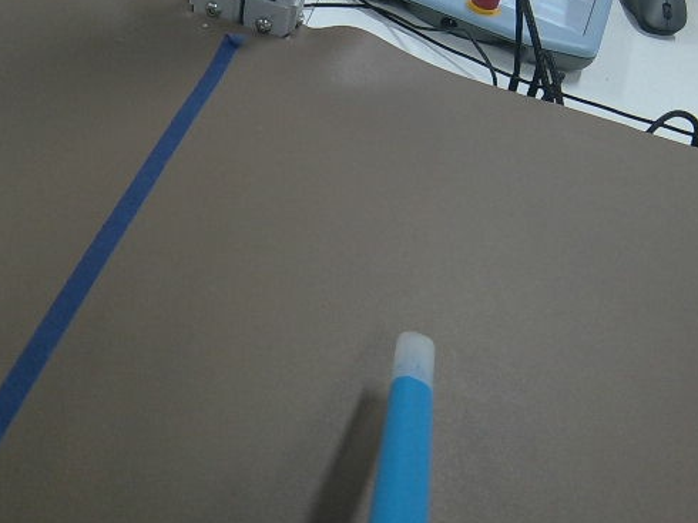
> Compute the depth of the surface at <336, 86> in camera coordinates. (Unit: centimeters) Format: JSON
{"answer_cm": 40.4}
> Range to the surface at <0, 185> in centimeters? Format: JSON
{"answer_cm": 29.9}
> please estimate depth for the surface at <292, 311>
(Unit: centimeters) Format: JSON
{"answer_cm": 29.0}
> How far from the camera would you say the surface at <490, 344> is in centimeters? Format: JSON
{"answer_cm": 30.3}
